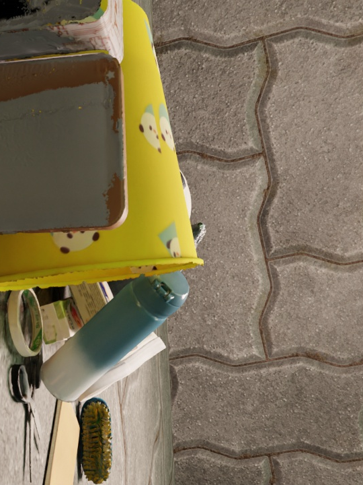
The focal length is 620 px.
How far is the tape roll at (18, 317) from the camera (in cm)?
74.6
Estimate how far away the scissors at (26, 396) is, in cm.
77.6
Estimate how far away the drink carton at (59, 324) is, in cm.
86.7
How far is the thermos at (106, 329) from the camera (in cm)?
75.6
